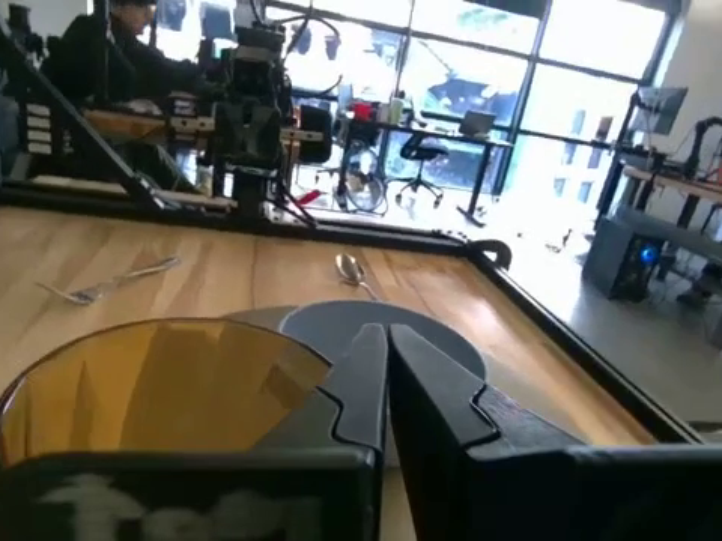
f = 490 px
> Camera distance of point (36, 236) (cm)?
I'd estimate 58.3 centimeters.
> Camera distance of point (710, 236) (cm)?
I'd estimate 329.7 centimeters.
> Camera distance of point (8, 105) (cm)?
I'd estimate 63.5 centimeters.
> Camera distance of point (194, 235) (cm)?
I'd estimate 69.2 centimeters.
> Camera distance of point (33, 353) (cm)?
I'd estimate 37.5 centimeters.
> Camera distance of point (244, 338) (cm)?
I'd estimate 16.3 centimeters.
